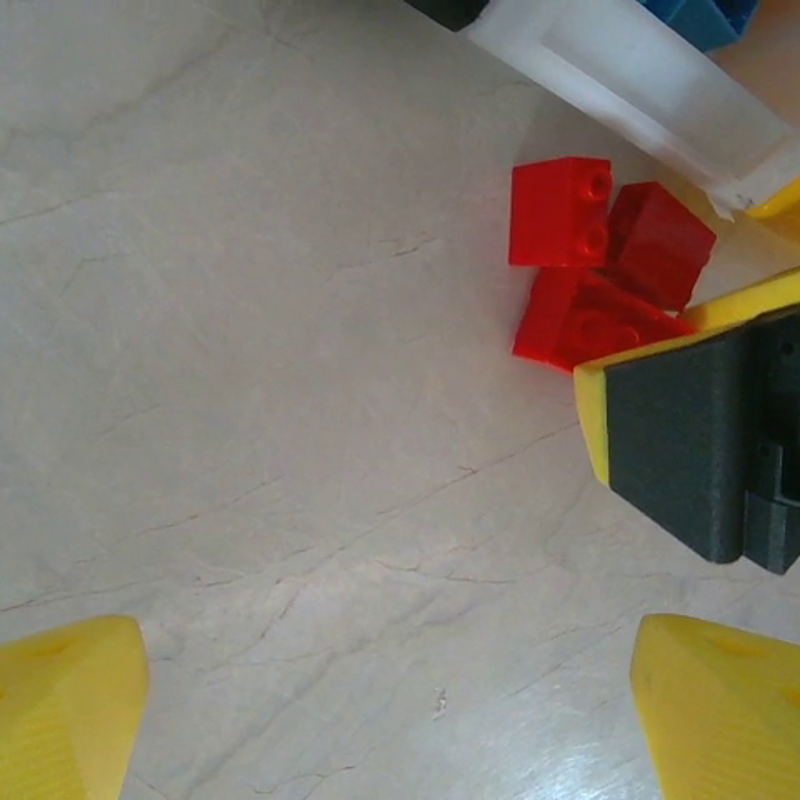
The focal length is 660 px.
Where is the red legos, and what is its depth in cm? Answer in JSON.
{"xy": [594, 260], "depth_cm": 19.8}
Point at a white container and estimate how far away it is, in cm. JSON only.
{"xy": [625, 85], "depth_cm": 18.2}
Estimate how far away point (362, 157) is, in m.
0.19
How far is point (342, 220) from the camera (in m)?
0.19
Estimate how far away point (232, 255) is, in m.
0.18
